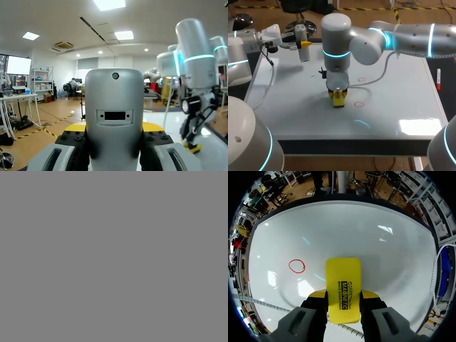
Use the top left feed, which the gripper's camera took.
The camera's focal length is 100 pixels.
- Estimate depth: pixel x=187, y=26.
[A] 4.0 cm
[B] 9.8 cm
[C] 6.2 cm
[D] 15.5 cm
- [D]
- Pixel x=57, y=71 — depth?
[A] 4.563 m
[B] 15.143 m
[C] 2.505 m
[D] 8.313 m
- [A]
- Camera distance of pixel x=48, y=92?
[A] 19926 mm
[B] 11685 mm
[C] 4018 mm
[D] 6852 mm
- [C]
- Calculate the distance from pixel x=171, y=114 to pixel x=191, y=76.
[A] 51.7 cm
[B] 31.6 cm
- [A]
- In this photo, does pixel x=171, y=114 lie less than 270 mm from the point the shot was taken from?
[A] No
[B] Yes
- [A]
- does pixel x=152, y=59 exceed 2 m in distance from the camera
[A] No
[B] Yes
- [B]
